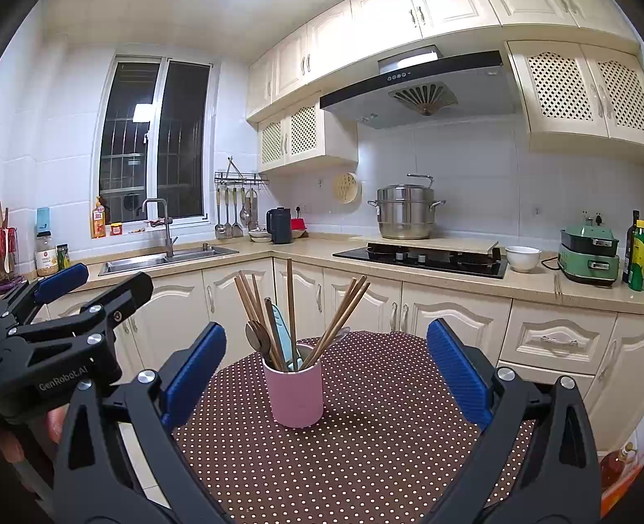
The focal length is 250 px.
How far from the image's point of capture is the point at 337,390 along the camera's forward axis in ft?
1.335

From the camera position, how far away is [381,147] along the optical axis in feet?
4.795

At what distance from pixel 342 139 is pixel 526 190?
1122 mm

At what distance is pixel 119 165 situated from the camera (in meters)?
1.234

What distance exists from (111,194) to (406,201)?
1.806 metres

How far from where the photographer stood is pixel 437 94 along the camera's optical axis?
903 mm

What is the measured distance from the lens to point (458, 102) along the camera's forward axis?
0.943 m

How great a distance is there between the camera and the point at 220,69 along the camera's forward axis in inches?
59.01

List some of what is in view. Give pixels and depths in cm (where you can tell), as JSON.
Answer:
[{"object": "wooden spoon", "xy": [256, 335], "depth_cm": 33.5}, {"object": "pink cup", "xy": [297, 393], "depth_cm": 30.5}, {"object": "chopsticks", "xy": [339, 318]}]

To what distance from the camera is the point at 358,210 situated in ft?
5.499

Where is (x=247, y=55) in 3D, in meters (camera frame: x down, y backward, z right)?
(-1.696, -1.519, -0.631)

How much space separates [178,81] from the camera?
53.63 inches

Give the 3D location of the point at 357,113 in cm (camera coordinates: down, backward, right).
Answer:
(-80.9, -121.3, 19.1)

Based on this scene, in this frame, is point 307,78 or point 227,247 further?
point 227,247

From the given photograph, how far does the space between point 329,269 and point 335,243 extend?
49.8cm

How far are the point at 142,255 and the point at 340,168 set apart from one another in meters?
1.478

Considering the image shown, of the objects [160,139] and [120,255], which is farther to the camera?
[160,139]

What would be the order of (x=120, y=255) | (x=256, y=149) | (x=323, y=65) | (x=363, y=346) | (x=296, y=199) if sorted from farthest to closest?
(x=296, y=199) > (x=256, y=149) > (x=120, y=255) > (x=323, y=65) > (x=363, y=346)
